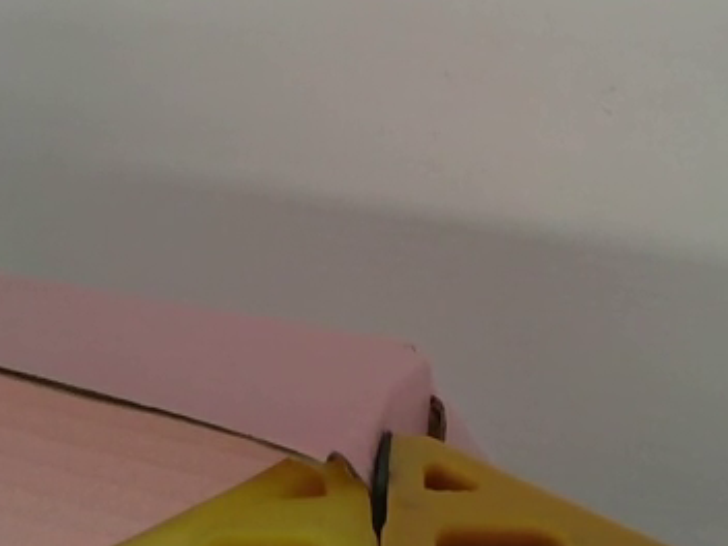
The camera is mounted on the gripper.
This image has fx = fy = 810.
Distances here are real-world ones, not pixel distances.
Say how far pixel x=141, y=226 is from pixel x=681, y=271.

That's roughly 15.7 centimeters.

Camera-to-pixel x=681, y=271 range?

The camera is 20.3 centimeters from pixel x=681, y=271.

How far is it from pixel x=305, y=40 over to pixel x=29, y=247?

That's roughly 11.0 centimeters.

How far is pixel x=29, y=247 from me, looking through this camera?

Depth: 25.8 centimeters.

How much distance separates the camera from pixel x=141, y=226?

Close to 25.0 centimeters.

